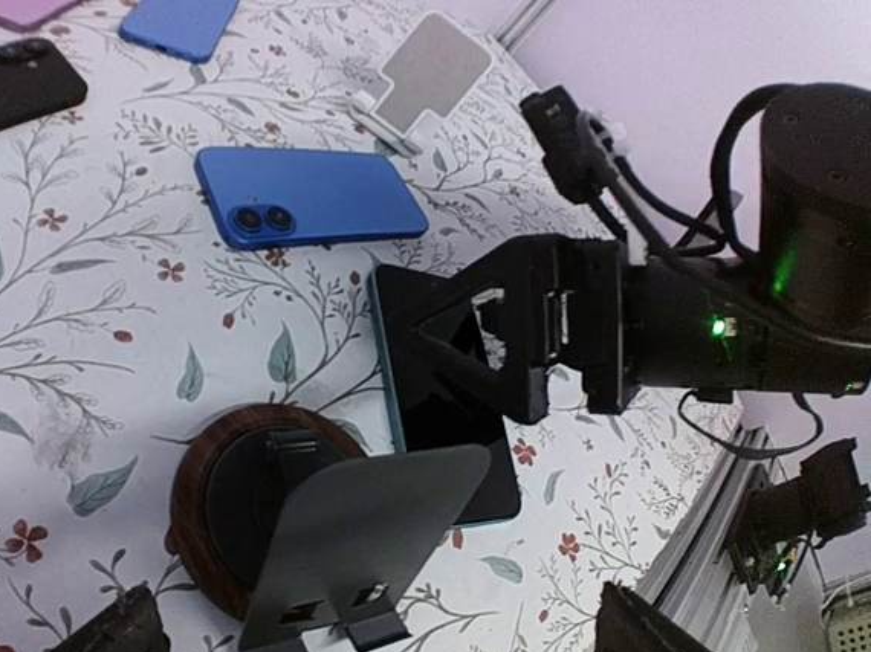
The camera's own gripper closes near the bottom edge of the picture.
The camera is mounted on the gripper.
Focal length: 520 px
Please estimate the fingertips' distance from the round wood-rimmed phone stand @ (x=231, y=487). 10.4 cm
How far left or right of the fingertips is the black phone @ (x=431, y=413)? right: 2.6 cm
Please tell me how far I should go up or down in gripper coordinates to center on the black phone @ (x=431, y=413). down: 4.8 cm
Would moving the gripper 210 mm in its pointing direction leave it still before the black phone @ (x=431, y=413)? no
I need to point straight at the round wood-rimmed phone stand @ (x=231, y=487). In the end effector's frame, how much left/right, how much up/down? left: 5.4 cm, down: 3.4 cm
